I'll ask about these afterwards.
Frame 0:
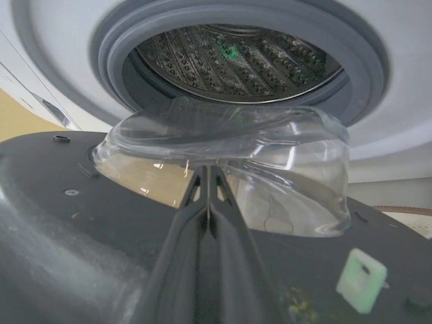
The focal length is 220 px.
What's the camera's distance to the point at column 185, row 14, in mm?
153

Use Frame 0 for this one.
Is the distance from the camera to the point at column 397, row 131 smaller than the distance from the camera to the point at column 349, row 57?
no

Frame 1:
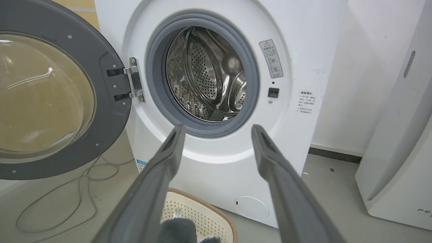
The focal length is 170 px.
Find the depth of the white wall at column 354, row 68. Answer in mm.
686

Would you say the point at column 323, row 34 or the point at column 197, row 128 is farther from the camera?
point at column 197, row 128

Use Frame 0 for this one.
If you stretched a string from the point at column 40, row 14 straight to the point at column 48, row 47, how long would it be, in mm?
49

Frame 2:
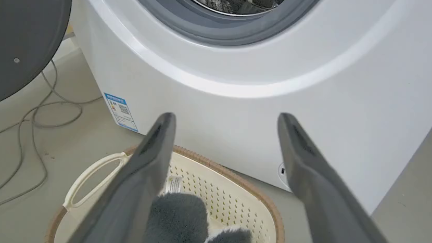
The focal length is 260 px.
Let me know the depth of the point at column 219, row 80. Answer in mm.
424

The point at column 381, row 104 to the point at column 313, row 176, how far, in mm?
282

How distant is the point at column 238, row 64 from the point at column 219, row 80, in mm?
51

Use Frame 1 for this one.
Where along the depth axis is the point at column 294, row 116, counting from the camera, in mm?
363

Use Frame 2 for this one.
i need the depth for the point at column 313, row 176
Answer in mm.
80

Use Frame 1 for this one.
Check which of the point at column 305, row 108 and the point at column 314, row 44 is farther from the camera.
point at column 305, row 108

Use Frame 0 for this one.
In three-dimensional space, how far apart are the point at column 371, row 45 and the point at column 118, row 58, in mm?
215

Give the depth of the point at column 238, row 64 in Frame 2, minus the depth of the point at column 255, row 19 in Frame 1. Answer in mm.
57

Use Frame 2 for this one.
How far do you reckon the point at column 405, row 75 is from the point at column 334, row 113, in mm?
97

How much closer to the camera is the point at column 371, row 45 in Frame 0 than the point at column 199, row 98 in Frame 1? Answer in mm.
705

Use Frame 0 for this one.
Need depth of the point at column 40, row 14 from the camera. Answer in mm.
163

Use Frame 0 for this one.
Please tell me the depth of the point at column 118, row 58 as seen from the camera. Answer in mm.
206

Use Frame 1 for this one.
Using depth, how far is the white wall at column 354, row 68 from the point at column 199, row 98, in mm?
707

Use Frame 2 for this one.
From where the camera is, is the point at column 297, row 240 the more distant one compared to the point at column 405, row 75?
yes

